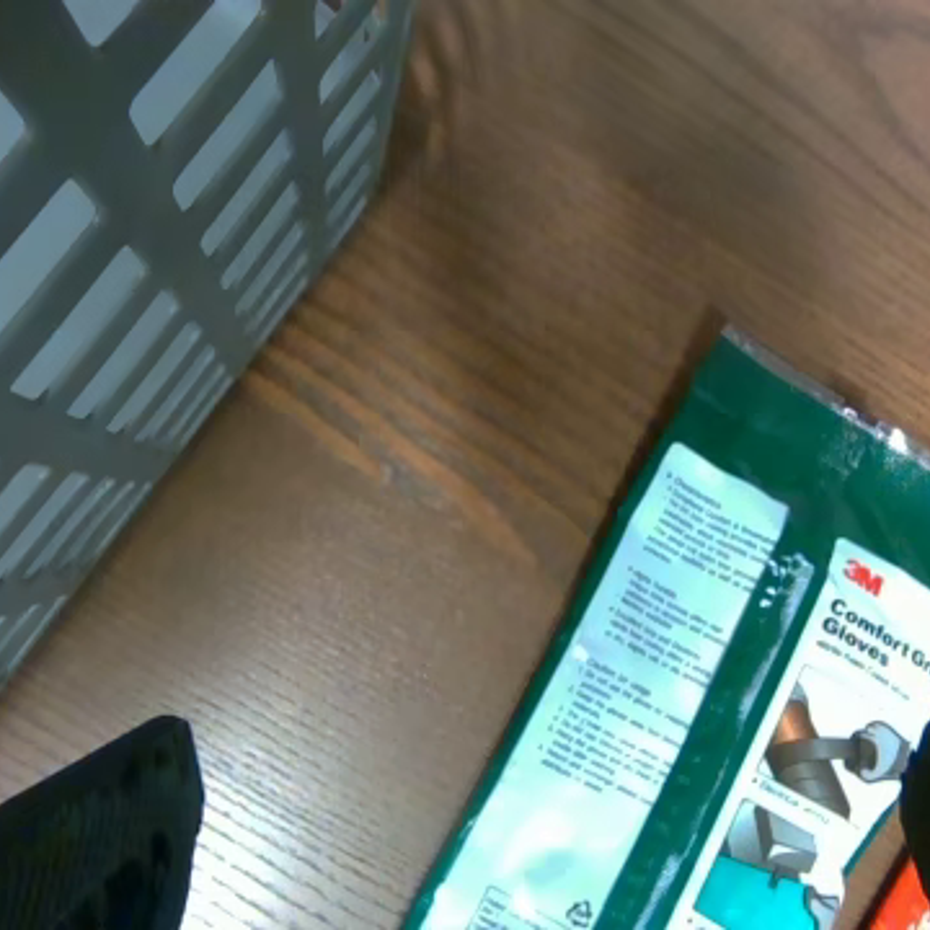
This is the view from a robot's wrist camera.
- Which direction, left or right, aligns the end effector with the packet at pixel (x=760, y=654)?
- Right
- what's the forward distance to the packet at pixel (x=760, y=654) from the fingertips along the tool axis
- 156 mm
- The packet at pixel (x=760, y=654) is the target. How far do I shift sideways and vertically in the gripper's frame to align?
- Right: 71 mm and down: 110 mm
